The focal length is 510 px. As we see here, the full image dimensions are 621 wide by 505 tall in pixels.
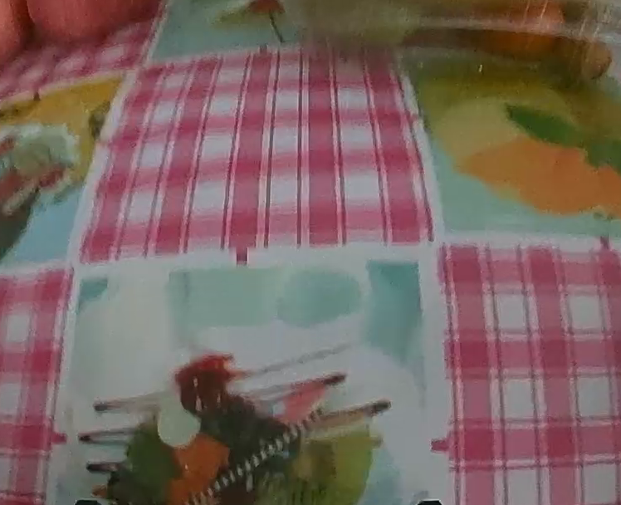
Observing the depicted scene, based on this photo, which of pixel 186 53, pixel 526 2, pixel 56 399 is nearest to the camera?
pixel 56 399

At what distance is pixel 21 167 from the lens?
204 millimetres

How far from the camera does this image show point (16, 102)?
23.8cm

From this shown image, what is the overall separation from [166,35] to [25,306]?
0.552ft

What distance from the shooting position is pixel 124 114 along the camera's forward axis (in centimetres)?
21.2

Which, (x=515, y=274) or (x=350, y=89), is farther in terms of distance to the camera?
(x=350, y=89)

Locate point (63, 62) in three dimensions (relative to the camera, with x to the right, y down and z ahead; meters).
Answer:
(-0.135, -0.117, 0.257)

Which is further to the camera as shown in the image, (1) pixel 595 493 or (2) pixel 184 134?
(2) pixel 184 134

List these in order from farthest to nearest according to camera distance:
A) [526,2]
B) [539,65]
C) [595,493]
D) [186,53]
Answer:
[186,53] → [539,65] → [526,2] → [595,493]

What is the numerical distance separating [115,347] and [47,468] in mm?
45

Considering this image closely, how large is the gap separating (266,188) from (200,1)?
0.168 m

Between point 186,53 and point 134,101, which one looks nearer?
point 134,101

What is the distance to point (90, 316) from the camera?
15.8 cm

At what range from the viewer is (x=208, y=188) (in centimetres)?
17.9

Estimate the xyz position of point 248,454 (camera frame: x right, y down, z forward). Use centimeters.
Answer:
(-1.7, 5.6, 13.2)

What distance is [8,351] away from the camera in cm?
15.5

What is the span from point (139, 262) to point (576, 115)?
0.605ft

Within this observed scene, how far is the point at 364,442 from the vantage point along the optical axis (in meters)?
0.132

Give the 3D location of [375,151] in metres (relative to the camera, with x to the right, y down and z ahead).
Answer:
(0.024, -0.037, 0.182)

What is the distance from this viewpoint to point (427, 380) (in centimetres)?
13.9

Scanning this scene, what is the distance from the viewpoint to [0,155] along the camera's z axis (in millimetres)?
211

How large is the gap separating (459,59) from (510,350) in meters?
0.139

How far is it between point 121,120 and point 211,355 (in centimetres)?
12.2
